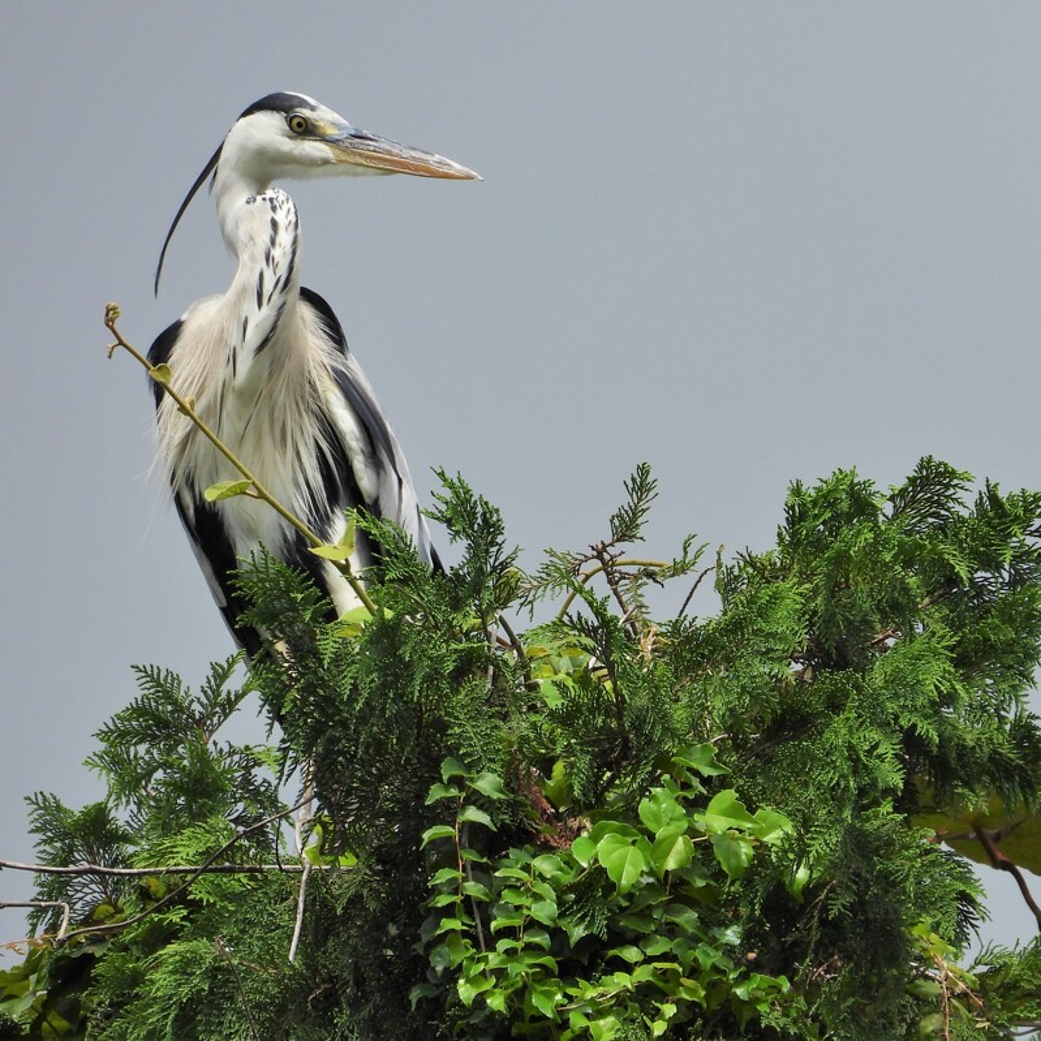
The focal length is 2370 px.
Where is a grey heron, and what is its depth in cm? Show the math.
Pixel: (280, 364)
Edges: (253, 652), (284, 91)
Size in pixels = sqrt((284 - 253)**2 + (652 - 91)**2) = 562 px
Real size ~ 42.0 cm
Distance = focal length * real size / size in pixels = 2370 * 42.0 / 562 = 177.1 cm
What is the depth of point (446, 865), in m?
1.055
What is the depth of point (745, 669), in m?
1.073
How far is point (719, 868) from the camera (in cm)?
105.7
